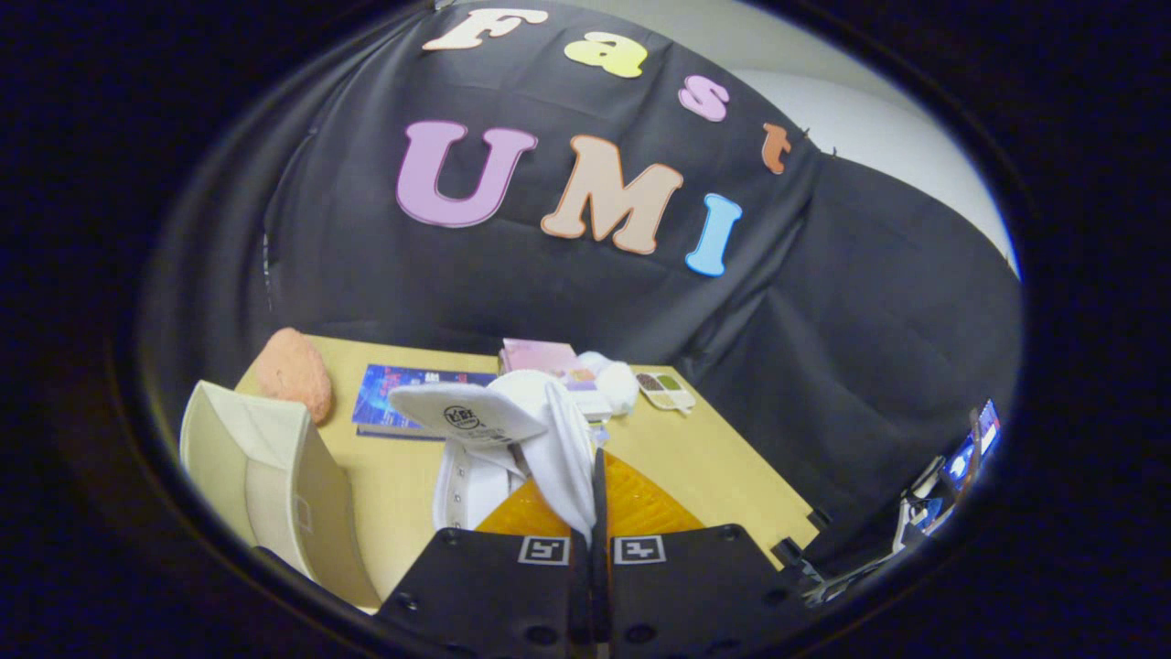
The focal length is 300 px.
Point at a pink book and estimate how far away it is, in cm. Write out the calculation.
Location: (539, 355)
Edge pixels: (504, 346), (593, 374)
Size in pixels = √((593 - 504)² + (374 - 346)²) = 93 px
Actual size ≈ 19.4 cm
Depth = focal length × actual size / size in pixels = 300 × 19.4 / 93 = 62.6 cm
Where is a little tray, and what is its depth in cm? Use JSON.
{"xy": [668, 391], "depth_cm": 78.6}
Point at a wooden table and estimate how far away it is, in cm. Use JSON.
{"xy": [723, 476], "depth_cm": 52.6}
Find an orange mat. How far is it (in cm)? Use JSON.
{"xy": [640, 503], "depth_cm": 9.4}
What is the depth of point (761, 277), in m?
1.04
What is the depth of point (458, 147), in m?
0.51
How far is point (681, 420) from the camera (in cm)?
70.2
